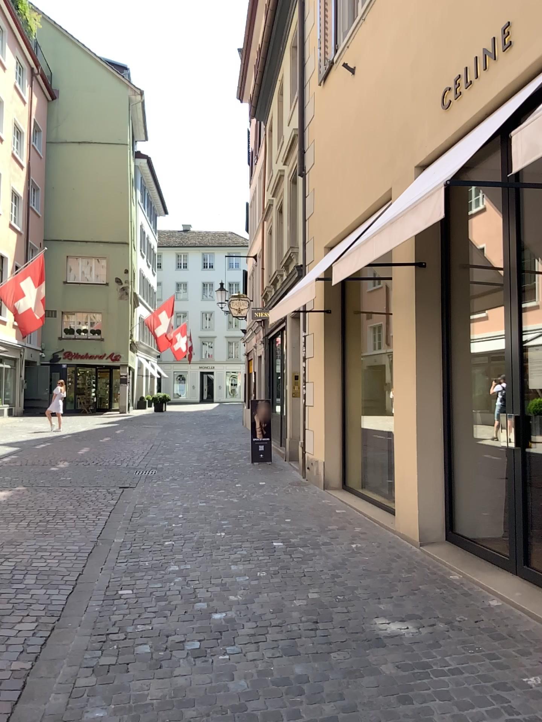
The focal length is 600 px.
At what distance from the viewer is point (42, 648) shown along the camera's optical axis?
3.45 meters

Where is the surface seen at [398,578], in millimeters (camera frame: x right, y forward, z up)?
(938, 4492, -1636)

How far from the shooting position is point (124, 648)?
3436mm

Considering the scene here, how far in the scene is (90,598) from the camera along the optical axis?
4195 millimetres

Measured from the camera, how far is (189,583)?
14.6 ft

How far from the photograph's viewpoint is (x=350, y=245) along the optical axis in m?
4.69

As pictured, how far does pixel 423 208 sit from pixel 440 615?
2543 millimetres

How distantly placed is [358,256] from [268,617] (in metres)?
2.59

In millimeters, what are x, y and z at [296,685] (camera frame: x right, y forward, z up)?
(120, 2977, -1614)

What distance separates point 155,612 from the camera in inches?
155

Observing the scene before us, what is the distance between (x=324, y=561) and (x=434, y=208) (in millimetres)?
2902

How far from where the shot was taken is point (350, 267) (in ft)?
15.2

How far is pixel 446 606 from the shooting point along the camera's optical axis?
3.94m

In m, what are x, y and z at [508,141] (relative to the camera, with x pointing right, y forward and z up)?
(1.08, 2.76, 1.00)

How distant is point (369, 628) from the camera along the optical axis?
3.61 metres
